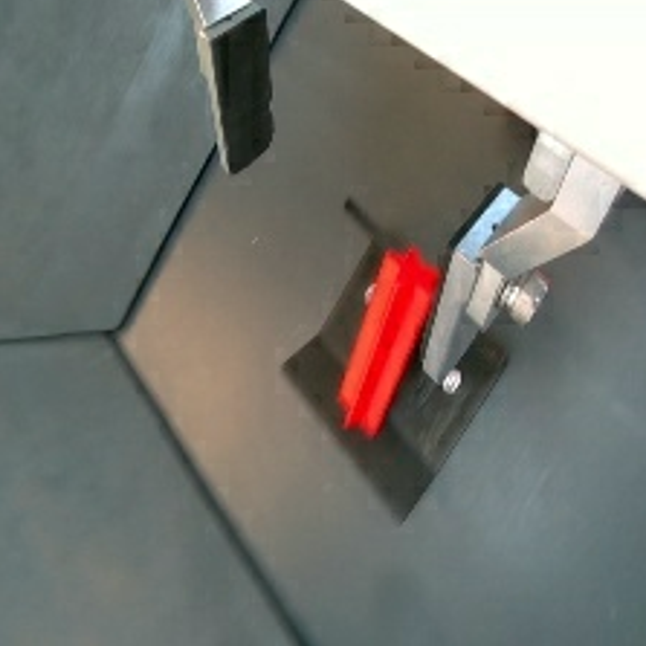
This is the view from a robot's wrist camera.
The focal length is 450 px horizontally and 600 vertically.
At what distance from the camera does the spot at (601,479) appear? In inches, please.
11.3 in from the camera.
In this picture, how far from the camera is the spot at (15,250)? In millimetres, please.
Somewhere near 407 mm.
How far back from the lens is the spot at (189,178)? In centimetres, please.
41.9 cm, roughly.
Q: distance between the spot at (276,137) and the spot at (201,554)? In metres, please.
Looks like 0.274 m.
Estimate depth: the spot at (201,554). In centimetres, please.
Estimated at 36.7 cm.
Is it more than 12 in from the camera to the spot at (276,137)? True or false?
true
